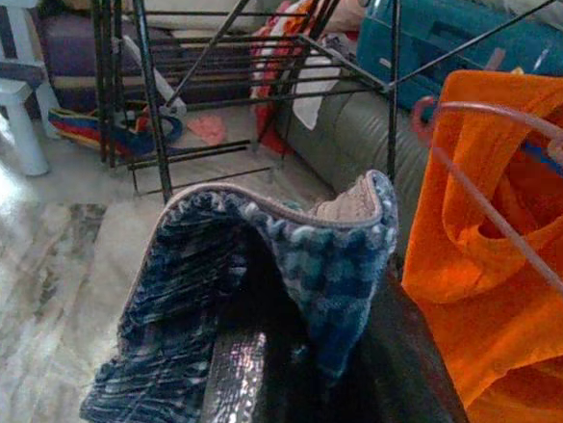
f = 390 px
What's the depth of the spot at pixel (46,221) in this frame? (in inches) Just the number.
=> 42
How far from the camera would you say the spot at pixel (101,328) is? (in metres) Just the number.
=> 0.85
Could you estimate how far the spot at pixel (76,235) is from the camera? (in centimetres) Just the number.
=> 103
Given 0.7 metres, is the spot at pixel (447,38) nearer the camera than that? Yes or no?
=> No.
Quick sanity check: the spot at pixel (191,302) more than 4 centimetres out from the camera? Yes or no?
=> Yes.
